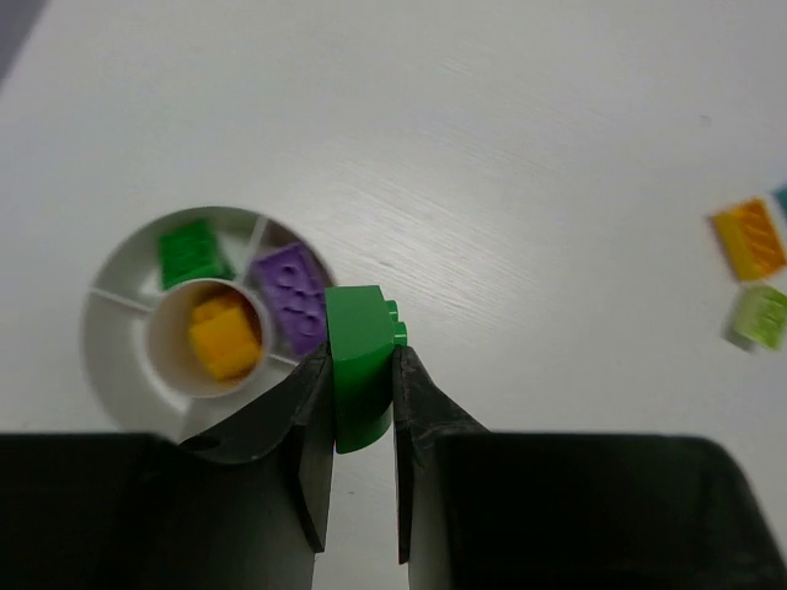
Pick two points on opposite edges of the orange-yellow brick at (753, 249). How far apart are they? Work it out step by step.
Actual span ≈ 6.3 cm
Opposite edges: (736, 207), (765, 276)
Span in pixels = √((765 - 736)² + (276 - 207)²) = 75 px
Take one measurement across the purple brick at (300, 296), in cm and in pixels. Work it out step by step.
Actual span ≈ 3.3 cm
Opposite edges: (272, 310), (323, 286)
Span in pixels = √((323 - 272)² + (310 - 286)²) = 56 px
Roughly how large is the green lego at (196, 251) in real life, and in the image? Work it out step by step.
Actual span ≈ 3.4 cm
Opposite edges: (160, 258), (218, 248)
Span in pixels = √((218 - 160)² + (258 - 248)²) = 59 px
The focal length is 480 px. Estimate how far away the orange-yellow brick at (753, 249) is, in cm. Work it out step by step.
Distance from the camera = focal length × actual span / span in pixels = 480 × 6.3 / 75 = 40.3 cm
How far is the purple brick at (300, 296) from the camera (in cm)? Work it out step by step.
Distance from the camera = focal length × actual span / span in pixels = 480 × 3.3 / 56 = 28.3 cm
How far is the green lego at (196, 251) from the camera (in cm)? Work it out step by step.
Distance from the camera = focal length × actual span / span in pixels = 480 × 3.4 / 59 = 27.7 cm
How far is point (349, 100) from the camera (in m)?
0.377
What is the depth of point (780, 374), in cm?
41.7
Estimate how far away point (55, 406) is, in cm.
34.7
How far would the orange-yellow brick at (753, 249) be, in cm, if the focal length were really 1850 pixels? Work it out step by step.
Distance from the camera = focal length × actual span / span in pixels = 1850 × 6.3 / 75 = 155.4 cm
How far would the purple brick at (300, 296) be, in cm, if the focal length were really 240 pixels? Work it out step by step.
Distance from the camera = focal length × actual span / span in pixels = 240 × 3.3 / 56 = 14.1 cm
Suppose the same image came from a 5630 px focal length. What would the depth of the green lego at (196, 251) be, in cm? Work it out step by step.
Distance from the camera = focal length × actual span / span in pixels = 5630 × 3.4 / 59 = 324.4 cm
